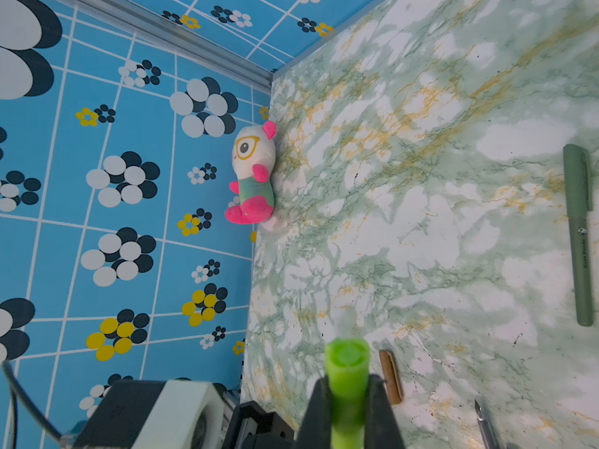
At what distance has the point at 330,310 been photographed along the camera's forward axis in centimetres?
47.2

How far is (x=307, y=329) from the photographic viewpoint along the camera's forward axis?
1.695 ft

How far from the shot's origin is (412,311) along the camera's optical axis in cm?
34.8

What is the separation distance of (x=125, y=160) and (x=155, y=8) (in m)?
0.282

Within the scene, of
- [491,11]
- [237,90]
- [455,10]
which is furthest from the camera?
[237,90]

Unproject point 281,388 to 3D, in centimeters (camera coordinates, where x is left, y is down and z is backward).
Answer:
(2.6, 27.7, -56.2)

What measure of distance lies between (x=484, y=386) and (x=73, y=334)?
674mm

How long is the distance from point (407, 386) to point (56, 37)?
77.1cm

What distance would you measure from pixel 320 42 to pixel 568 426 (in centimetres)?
65.3

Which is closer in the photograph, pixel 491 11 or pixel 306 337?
pixel 491 11

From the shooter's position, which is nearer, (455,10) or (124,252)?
(455,10)

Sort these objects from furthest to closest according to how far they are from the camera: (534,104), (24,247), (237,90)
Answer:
(237,90)
(24,247)
(534,104)

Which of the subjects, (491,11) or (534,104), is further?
(491,11)

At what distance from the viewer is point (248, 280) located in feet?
2.610

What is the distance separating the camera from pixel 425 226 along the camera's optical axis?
34.4cm

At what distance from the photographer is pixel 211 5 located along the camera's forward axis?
1.944 ft

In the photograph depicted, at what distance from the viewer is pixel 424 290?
337mm

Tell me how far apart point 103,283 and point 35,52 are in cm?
38.8

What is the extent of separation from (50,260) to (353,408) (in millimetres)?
676

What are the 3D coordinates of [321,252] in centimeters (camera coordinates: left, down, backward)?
(-4.2, 4.4, -50.7)

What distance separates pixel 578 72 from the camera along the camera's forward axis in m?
0.231

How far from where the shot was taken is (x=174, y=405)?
0.139 metres

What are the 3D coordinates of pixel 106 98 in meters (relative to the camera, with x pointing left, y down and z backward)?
(0.359, -0.226, -0.635)
